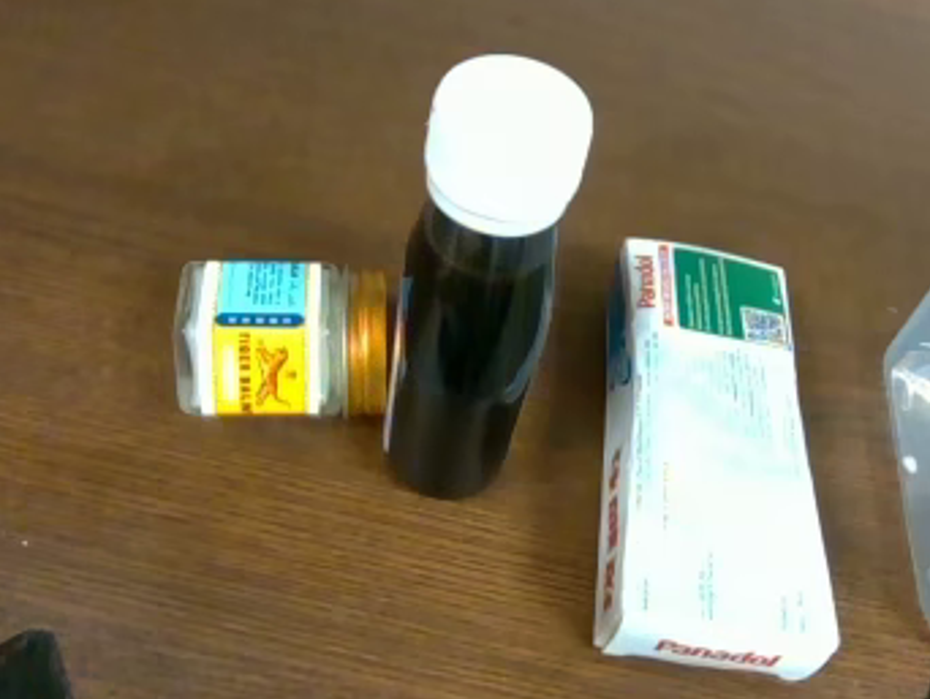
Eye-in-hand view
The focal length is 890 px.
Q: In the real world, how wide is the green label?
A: 1.3 inches
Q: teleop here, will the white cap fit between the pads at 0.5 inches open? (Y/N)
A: N
